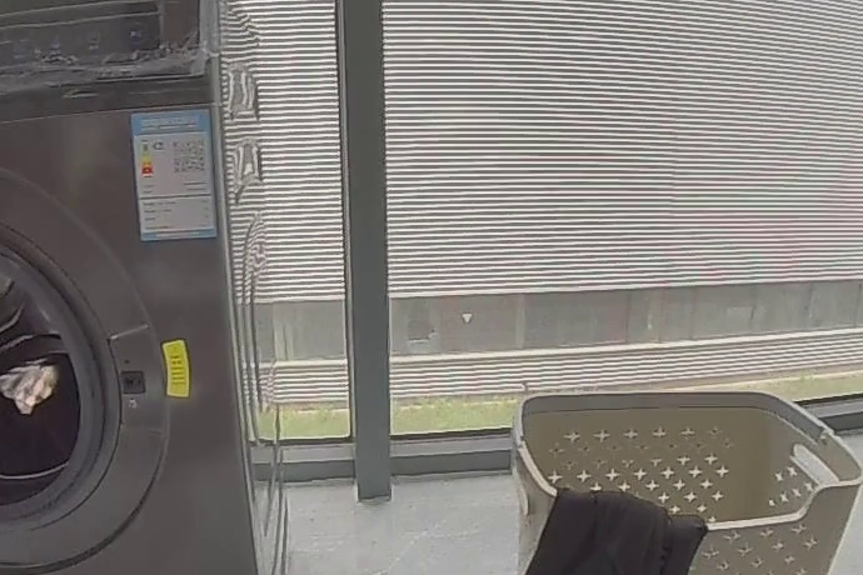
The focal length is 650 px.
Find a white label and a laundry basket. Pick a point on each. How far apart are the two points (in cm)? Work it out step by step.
White label: pixel (171, 139), depth ≈ 53.2 cm
Laundry basket: pixel (754, 465), depth ≈ 78.9 cm
Gap across the image ≈ 78.5 cm
Depth gap = 78.9 - 53.2 = 25.7 cm
Straight-line distance = √(gap across the image² + depth gap²) = √(78.5² + 25.7²) = 82.6 cm
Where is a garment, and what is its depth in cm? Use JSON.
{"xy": [613, 559], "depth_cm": 55.9}
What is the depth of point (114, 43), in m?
0.500
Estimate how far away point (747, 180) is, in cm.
124.0
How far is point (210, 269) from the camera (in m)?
0.566
